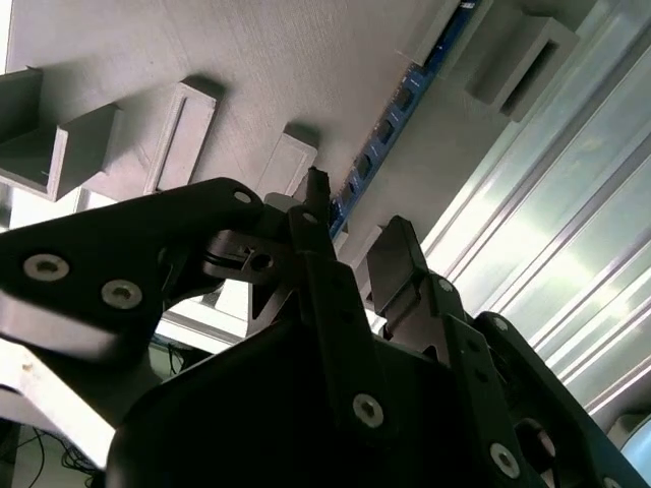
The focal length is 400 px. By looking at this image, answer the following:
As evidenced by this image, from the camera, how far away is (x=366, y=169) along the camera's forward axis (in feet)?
0.58

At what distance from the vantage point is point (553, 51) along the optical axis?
5.73 inches

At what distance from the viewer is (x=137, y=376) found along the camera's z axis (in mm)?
67

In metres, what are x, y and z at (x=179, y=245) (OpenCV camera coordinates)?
(-0.032, 0.001, 0.088)

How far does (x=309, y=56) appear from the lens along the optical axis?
16.7 cm

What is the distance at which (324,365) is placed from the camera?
0.226ft

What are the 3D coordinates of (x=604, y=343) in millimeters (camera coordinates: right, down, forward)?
(181, 66, 258)

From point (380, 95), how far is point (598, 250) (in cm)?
15.3

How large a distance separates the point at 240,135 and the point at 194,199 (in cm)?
9.4

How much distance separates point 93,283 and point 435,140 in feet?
0.52

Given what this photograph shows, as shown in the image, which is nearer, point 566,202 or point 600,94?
point 600,94

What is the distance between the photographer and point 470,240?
22.0 cm

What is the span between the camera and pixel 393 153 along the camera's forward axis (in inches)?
7.40

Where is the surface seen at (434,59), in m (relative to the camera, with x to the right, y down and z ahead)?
(0.041, -0.068, 0.150)

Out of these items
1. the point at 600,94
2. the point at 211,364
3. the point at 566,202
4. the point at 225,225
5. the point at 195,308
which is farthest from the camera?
the point at 195,308

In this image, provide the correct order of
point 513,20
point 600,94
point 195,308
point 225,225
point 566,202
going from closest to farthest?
point 225,225 → point 513,20 → point 600,94 → point 566,202 → point 195,308

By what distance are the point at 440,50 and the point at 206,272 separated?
0.12m

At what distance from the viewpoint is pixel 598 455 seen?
0.08 meters

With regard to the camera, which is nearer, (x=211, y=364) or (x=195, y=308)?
(x=211, y=364)

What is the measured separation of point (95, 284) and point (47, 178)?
0.13m

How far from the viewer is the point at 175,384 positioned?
0.204 feet

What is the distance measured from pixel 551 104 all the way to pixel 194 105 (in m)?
0.16

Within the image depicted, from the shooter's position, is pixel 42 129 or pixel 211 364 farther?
pixel 42 129
